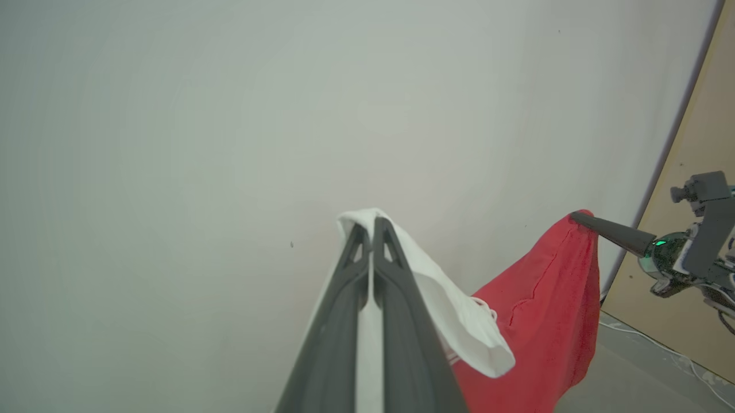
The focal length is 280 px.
The camera depth at the plain off-white wall at (x=173, y=115) is 24.9 cm.
The range from the camera to the grey floor at (x=631, y=378) is 49.7 cm.
The plain off-white wall at (x=173, y=115) lies at a distance from the grey floor at (x=631, y=378) of about 81.6 cm.
The camera is separated from point (x=235, y=359) by 34.8 cm.
Of point (x=495, y=245) and point (x=154, y=358), the camera is closer to point (x=154, y=358).
In this image, the depth of point (x=277, y=362) is roughly 38.1 cm.
The range from the camera to point (x=596, y=125) is 61.2 cm.
From the look of it, point (x=147, y=346) is 29.2 cm from the camera.
